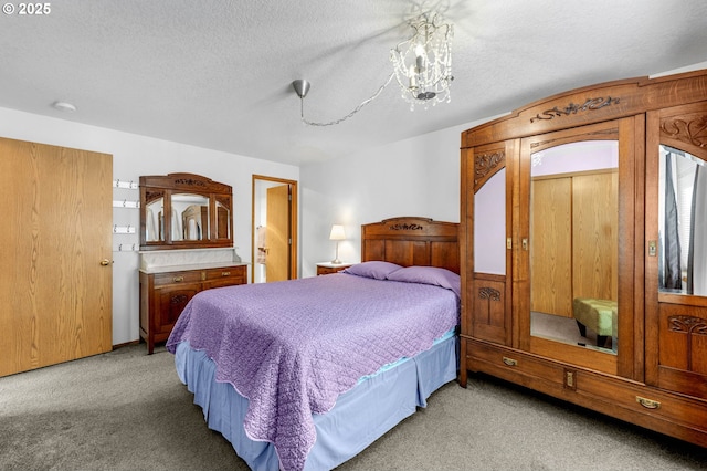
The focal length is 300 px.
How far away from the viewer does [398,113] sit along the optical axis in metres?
3.01

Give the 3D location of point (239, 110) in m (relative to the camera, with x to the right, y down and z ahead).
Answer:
(-1.10, -1.21, 2.89)

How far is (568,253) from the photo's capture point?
2.05 metres

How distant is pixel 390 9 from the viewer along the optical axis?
158cm

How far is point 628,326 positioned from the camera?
1.77 meters

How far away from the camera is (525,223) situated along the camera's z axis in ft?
7.07

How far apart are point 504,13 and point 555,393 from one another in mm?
2335

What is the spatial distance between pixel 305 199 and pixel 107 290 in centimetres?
306

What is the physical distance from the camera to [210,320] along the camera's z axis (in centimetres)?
207

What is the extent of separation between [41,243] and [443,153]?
419 cm

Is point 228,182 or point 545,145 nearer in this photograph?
point 545,145

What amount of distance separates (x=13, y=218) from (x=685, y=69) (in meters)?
5.59

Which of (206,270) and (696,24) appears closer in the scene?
(696,24)

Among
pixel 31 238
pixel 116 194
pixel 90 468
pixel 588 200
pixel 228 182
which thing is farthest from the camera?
pixel 228 182

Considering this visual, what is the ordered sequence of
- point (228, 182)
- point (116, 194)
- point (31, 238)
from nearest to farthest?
point (31, 238) < point (116, 194) < point (228, 182)

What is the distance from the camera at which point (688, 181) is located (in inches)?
64.5

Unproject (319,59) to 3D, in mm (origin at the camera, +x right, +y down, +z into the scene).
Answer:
(-229, -1195, 2035)

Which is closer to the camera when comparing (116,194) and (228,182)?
(116,194)

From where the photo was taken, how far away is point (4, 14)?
5.32 ft

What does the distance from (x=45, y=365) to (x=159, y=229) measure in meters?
1.70

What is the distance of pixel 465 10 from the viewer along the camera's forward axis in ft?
5.19

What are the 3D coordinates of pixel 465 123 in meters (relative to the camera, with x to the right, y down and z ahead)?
(1.22, -1.22, 3.28)

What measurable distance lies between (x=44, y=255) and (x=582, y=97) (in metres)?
4.63
